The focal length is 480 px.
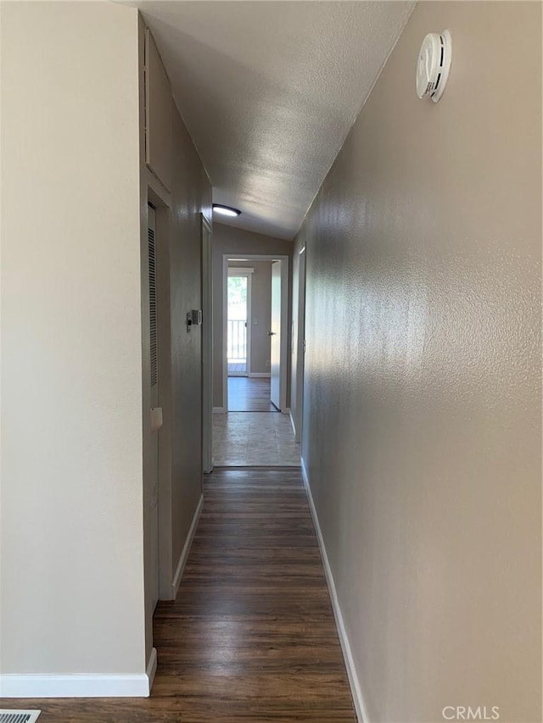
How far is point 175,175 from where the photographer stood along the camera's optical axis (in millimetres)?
2193

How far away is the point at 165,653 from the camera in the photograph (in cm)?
198

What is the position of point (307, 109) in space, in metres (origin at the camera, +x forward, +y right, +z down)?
(2.01, 0.15, -1.05)

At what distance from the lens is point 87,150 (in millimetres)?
1568

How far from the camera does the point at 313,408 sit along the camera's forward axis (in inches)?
136

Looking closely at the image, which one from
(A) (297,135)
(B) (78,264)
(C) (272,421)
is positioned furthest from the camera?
(C) (272,421)

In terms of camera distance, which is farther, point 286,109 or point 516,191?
point 286,109

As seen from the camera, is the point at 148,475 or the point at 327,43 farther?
the point at 148,475

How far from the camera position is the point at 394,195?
4.36 ft

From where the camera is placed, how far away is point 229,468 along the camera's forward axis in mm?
4246

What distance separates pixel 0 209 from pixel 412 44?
1344mm

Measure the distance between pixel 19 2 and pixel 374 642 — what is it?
2.28m

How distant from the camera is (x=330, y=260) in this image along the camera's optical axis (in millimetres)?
2686

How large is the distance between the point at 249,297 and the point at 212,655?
24.7ft

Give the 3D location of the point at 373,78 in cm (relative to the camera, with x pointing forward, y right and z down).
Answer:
(160, 34, -95)

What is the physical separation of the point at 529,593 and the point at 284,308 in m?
5.52

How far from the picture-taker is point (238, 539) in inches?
117

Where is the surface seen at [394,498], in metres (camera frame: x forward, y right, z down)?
(1.28, 0.33, 0.37)

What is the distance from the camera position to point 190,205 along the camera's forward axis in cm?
268

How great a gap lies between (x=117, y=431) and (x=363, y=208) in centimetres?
119

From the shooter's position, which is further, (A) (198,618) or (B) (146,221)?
(A) (198,618)

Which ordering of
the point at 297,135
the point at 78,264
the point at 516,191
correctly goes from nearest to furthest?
the point at 516,191, the point at 78,264, the point at 297,135

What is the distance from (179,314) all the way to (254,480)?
6.74ft
